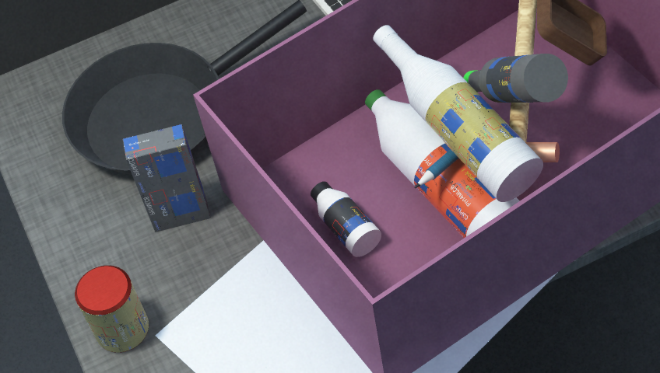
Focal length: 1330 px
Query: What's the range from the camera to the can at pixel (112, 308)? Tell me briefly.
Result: Close to 1.69 m.
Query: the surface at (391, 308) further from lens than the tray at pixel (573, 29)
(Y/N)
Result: N.
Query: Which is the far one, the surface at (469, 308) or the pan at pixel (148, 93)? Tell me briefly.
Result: The pan at pixel (148, 93).
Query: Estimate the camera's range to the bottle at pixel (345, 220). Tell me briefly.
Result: About 1.79 m.
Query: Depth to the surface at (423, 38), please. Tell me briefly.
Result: Around 1.94 m.
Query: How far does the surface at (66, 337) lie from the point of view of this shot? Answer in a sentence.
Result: Its depth is about 2.85 m.
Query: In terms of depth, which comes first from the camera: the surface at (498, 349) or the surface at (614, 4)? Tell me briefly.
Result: the surface at (614, 4)
